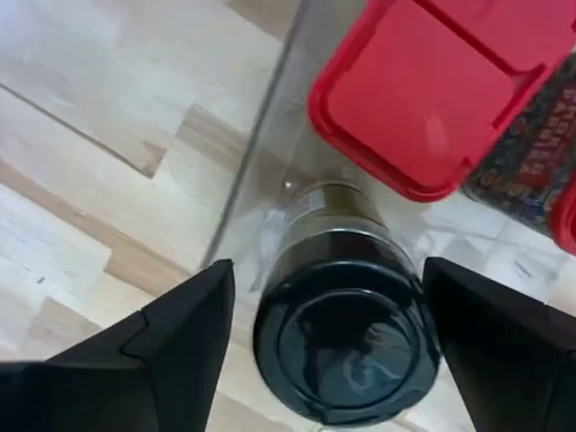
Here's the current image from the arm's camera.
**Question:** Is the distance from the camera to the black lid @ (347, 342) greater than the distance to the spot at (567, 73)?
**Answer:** No.

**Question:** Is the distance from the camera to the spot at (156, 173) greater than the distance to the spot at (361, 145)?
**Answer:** Yes.

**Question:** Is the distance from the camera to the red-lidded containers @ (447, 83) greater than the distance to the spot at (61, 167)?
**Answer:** No.

